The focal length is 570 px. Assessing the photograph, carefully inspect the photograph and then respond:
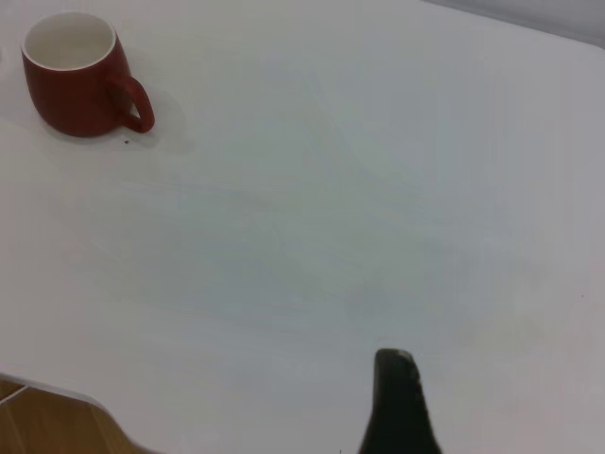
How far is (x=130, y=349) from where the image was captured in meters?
0.466

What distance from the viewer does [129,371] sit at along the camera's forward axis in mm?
457

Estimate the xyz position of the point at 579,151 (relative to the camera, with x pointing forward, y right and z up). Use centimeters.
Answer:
(61.7, 30.0, 8.5)

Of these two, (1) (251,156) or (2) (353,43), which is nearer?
(1) (251,156)

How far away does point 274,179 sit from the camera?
1.851 ft

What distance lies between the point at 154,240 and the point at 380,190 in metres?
0.222

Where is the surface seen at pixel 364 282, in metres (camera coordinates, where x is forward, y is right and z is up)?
(0.515, 0.060, -0.045)

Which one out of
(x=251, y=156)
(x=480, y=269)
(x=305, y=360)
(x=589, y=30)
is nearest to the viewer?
(x=305, y=360)

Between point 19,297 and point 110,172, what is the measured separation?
141 mm

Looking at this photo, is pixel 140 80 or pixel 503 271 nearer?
pixel 503 271

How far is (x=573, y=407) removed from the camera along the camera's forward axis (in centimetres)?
47.3

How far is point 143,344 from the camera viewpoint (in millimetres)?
469

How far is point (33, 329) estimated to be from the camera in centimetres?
46.7

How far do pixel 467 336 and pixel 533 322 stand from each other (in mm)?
63

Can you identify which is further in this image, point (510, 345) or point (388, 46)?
point (388, 46)

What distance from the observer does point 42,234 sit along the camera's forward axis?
0.512m

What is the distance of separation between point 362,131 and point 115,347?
32.4 cm

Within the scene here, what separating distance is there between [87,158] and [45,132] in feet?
0.172

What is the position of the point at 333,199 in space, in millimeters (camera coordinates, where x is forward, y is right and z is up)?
(558, 35, 32)

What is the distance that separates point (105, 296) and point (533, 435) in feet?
1.199

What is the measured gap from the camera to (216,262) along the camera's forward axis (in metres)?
0.512

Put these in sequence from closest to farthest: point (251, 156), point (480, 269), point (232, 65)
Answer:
point (480, 269) < point (251, 156) < point (232, 65)

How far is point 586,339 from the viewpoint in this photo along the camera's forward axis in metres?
0.506
